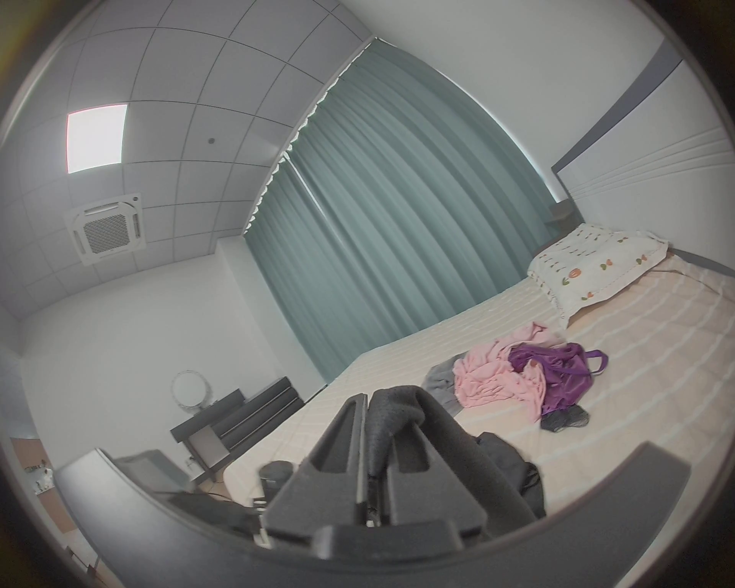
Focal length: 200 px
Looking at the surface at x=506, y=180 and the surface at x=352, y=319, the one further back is the surface at x=352, y=319.
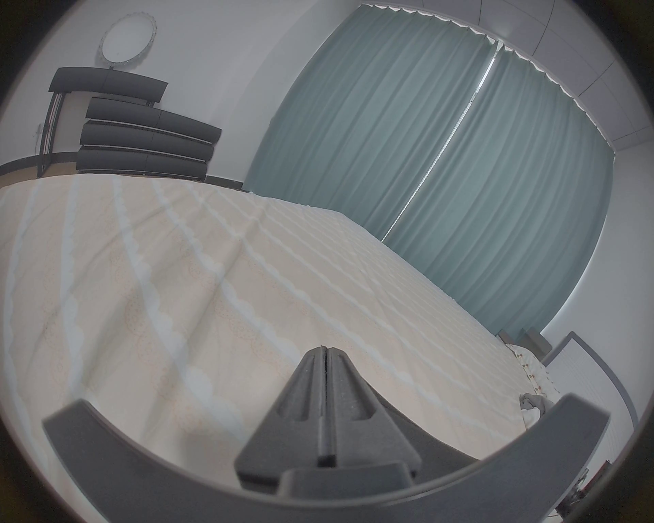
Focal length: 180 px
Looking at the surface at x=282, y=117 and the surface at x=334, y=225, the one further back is the surface at x=282, y=117.
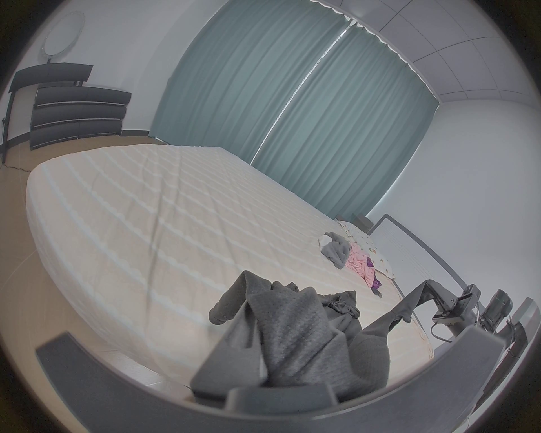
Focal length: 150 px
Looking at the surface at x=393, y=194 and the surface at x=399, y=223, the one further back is the surface at x=393, y=194.
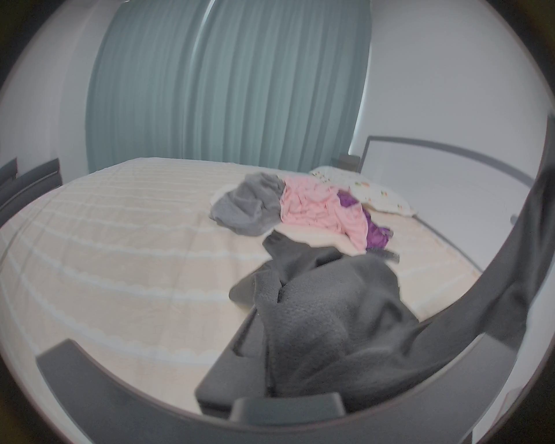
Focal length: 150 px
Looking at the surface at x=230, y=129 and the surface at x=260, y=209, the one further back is the surface at x=230, y=129.
